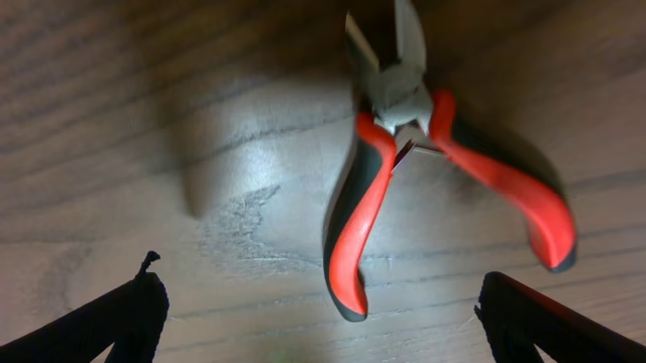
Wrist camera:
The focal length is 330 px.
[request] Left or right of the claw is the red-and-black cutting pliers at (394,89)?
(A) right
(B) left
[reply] A
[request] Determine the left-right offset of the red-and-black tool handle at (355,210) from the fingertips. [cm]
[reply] 1.1 centimetres right
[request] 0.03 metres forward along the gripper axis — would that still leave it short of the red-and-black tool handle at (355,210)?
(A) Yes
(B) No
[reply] B
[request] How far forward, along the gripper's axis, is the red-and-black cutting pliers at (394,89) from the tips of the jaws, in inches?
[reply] 0.4 inches
